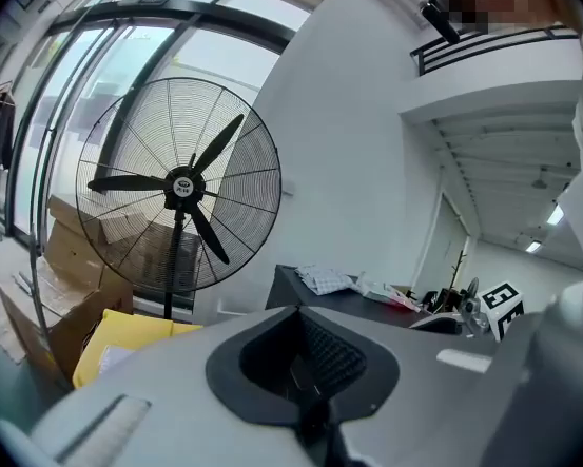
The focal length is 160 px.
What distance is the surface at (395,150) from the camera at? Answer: Close to 113.6 centimetres.
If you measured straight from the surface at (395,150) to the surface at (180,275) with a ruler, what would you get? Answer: 171.1 centimetres
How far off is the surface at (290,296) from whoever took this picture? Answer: Depth: 49.7 centimetres.
